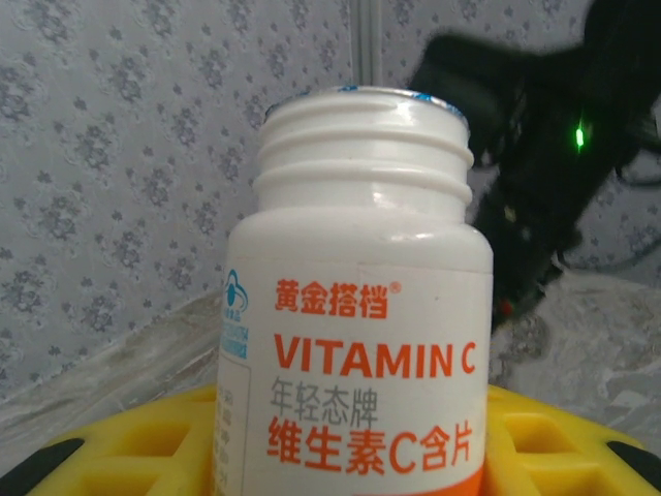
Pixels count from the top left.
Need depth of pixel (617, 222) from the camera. Approximately 58.6 cm.
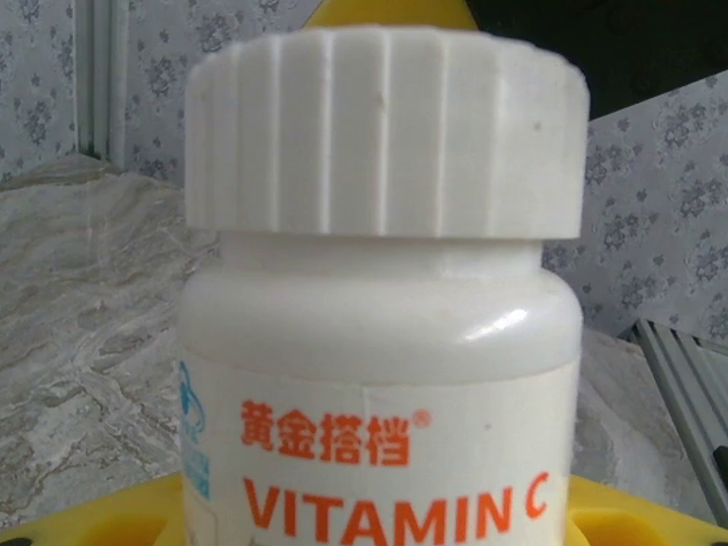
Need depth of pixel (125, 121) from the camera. Approximately 67.8 cm.
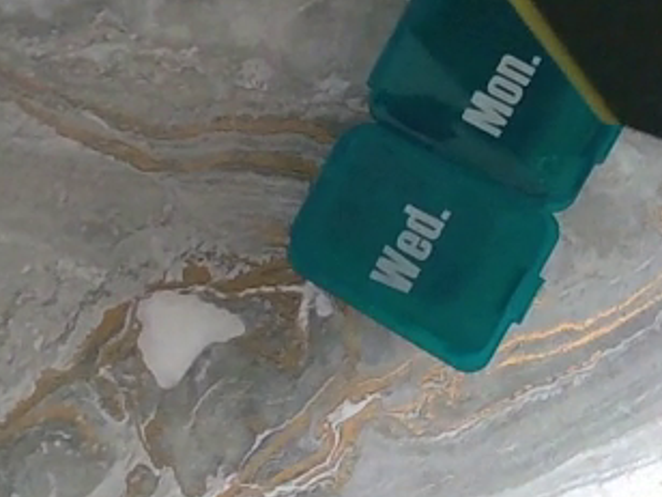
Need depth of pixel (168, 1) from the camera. Approximately 16.3 cm.
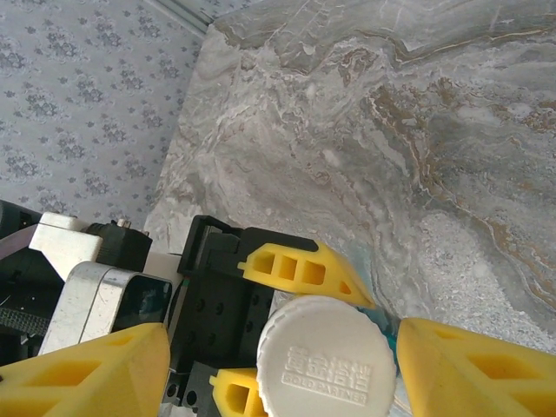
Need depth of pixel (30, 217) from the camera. Approximately 18.1 cm.
